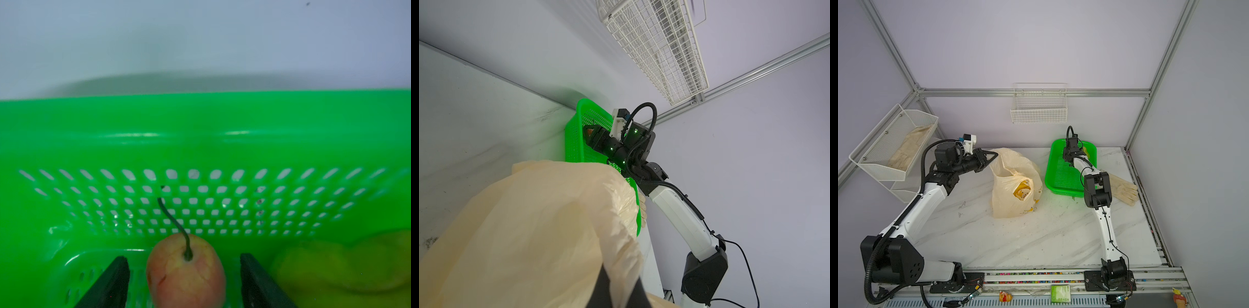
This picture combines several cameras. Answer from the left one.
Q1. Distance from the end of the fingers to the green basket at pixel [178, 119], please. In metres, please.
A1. 0.073

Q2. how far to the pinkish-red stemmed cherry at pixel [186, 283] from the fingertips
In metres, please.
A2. 0.010

